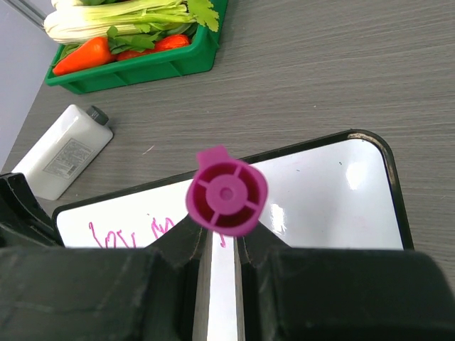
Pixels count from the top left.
(1) How broad is the pink marker?
Solution: Approx. 1.7 centimeters.
(2) Is it the white bottle or the pink marker that's farther from the camera?
Solution: The white bottle.
